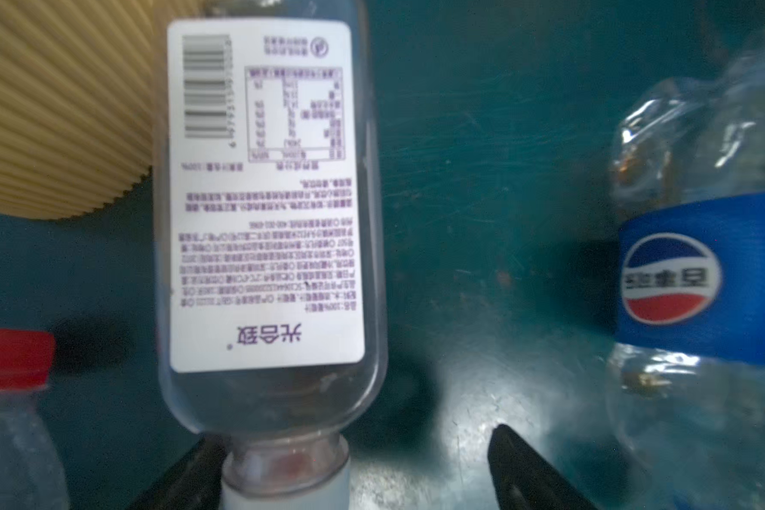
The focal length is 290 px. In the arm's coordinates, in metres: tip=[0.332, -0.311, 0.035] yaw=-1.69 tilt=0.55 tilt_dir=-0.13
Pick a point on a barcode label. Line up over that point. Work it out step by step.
Barcode label: at (206, 50)
Where the gripper would land: (348, 446)
Error right in the image ≈ -0.035 m
Error up in the image ≈ 0.102 m
Image right, in the arm's axes = (cos(yaw), sin(yaw)) = (cos(-1.69), sin(-1.69)) = (-0.119, -0.993)
Image up, in the arm's axes = (-sin(yaw), cos(yaw)) = (0.993, -0.119)
Move = error right * image right + error up * image up = -0.035 * (-0.119, -0.993) + 0.102 * (0.993, -0.119) = (0.105, 0.023) m
Goal = tip + move = (0.332, -0.311) + (0.105, 0.023) = (0.437, -0.288) m
Distance to move = sqrt(0.105^2 + 0.023^2) = 0.107 m
Lined up to begin with (within 0.02 m)? 0.107 >= 0.02, so no
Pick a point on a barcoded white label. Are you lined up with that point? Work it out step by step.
Barcoded white label: at (266, 287)
Where the gripper would land: (348, 446)
Error right in the image ≈ -0.020 m
Error up in the image ≈ 0.046 m
Image right, in the arm's axes = (cos(yaw), sin(yaw)) = (cos(-1.69), sin(-1.69)) = (-0.119, -0.993)
Image up, in the arm's axes = (-sin(yaw), cos(yaw)) = (0.993, -0.119)
Move = error right * image right + error up * image up = -0.020 * (-0.119, -0.993) + 0.046 * (0.993, -0.119) = (0.048, 0.014) m
Goal = tip + move = (0.332, -0.311) + (0.048, 0.014) = (0.380, -0.297) m
Distance to move = sqrt(0.048^2 + 0.014^2) = 0.050 m
Lined up (within 0.02 m)? 0.050 >= 0.02, so no
